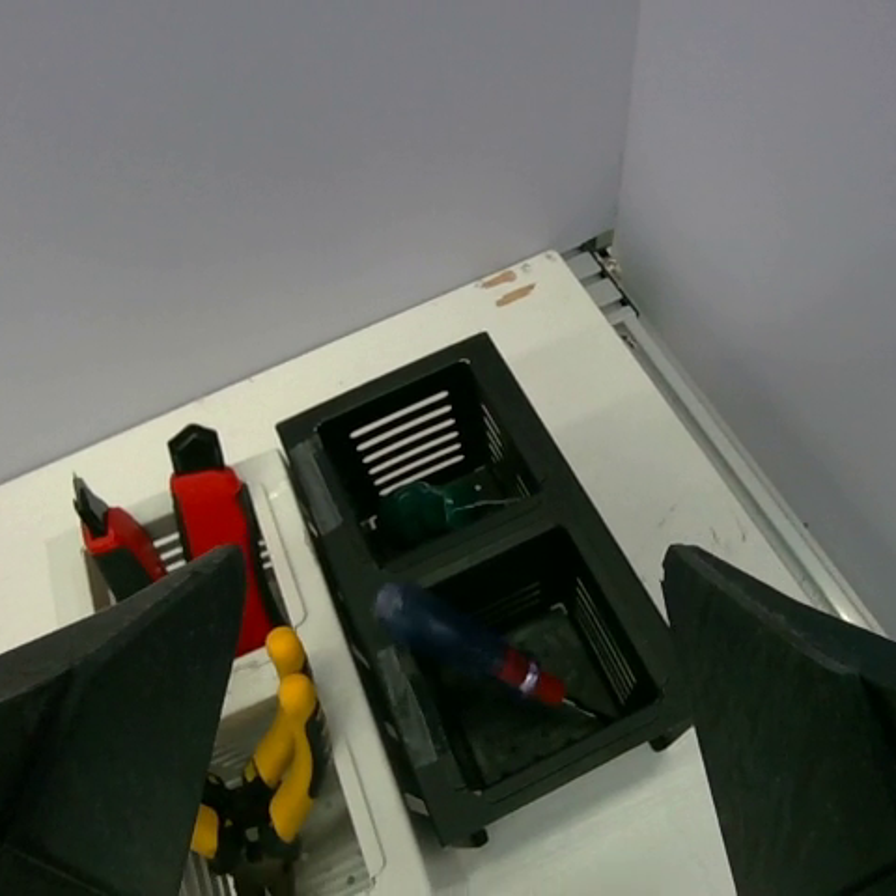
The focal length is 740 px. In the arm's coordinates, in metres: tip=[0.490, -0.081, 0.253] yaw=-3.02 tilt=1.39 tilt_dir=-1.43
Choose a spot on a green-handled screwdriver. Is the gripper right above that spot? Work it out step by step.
Green-handled screwdriver: at (415, 508)
Spot straight below the gripper: (516, 757)
Error right in the picture: about -0.044 m
Error up in the picture: about 0.112 m
Picture right, in the arm's axes = (cos(yaw), sin(yaw)) = (cos(-3.02), sin(-3.02)) = (-0.993, -0.121)
Picture up, in the arm's axes = (-sin(yaw), cos(yaw)) = (0.121, -0.993)
Move = error right * picture right + error up * picture up = -0.044 * (-0.993, -0.121) + 0.112 * (0.121, -0.993) = (0.057, -0.106) m
Target = tip + move = (0.490, -0.081) + (0.057, -0.106) = (0.547, -0.187) m
Distance to move = sqrt(0.057^2 + (-0.106)^2) = 0.120 m
Lined up (within 0.02 m)? 0.120 >= 0.02, so no
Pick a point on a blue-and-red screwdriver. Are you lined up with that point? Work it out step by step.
Blue-and-red screwdriver: at (462, 644)
Spot straight below the gripper: (516, 757)
Error right in the picture: about -0.013 m
Error up in the picture: about 0.024 m
Picture right, in the arm's axes = (cos(yaw), sin(yaw)) = (cos(-3.02), sin(-3.02)) = (-0.993, -0.121)
Picture up, in the arm's axes = (-sin(yaw), cos(yaw)) = (0.121, -0.993)
Move = error right * picture right + error up * picture up = -0.013 * (-0.993, -0.121) + 0.024 * (0.121, -0.993) = (0.016, -0.022) m
Target = tip + move = (0.490, -0.081) + (0.016, -0.022) = (0.506, -0.103) m
Distance to move = sqrt(0.016^2 + (-0.022)^2) = 0.027 m
Lined up (within 0.02 m)? 0.027 >= 0.02, so no
